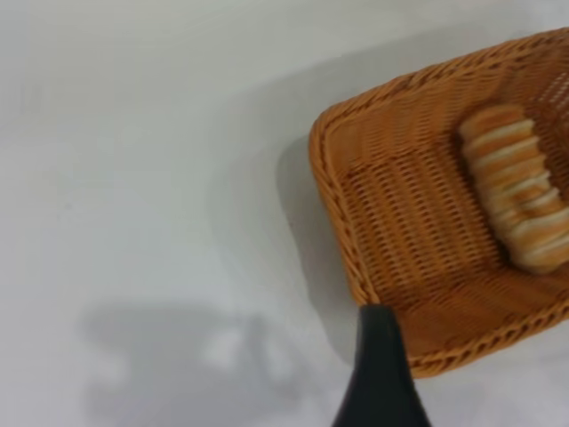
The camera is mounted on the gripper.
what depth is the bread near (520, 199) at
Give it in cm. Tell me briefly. 40.8 cm from the camera.
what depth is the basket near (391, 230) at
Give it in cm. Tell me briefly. 42.6 cm from the camera.
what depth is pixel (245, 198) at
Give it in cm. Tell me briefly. 43.2 cm from the camera.
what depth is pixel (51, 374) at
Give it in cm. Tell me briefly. 37.8 cm from the camera.
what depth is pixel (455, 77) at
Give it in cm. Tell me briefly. 37.9 cm from the camera.
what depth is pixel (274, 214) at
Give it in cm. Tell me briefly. 43.3 cm from the camera.
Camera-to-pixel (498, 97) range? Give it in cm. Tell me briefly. I'd estimate 43.1 cm.
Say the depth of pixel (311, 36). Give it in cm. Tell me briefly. I'd estimate 47.4 cm.
